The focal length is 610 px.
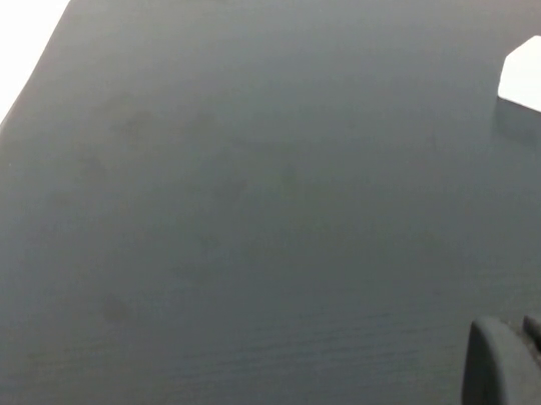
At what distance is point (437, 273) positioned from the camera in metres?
0.261

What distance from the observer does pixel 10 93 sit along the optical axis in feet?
1.573

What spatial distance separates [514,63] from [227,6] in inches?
10.06

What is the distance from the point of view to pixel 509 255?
266mm

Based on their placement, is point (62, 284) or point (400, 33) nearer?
point (62, 284)

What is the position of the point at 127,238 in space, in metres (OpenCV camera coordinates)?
(-0.068, 0.017, 0.295)

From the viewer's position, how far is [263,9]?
0.509m

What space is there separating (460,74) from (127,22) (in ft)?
0.895

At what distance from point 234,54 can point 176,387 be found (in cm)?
28.3

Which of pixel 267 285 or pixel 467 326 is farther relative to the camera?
pixel 267 285

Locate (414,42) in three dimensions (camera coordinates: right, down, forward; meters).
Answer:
(0.103, -0.116, 0.439)

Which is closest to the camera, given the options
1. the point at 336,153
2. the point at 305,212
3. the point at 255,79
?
the point at 305,212

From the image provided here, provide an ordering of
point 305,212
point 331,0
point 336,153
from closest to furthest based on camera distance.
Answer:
point 305,212 → point 336,153 → point 331,0

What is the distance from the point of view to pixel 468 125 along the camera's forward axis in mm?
350

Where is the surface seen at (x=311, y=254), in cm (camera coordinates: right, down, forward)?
(1.8, 2.4, 27.6)

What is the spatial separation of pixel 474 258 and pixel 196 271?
0.123 metres

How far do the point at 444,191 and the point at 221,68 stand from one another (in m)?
0.196

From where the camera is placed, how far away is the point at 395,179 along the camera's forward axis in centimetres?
31.6

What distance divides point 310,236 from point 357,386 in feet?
0.275

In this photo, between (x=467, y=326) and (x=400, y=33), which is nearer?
(x=467, y=326)

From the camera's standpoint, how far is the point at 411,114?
0.364 m

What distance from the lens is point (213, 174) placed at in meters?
0.331

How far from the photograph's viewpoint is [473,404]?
108 mm
